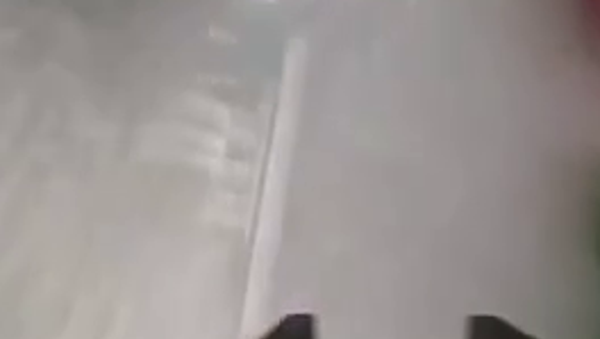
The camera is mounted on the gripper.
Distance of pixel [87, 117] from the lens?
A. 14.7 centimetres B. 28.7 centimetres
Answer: B
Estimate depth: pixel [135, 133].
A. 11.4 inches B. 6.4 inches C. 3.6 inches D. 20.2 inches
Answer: A
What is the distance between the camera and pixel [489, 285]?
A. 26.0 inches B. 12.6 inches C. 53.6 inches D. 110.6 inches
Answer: B
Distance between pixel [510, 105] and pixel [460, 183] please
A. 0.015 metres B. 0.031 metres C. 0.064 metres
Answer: C
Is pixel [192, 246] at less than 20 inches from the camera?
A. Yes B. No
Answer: A
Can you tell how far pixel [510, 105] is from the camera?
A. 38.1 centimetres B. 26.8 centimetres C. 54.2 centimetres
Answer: A
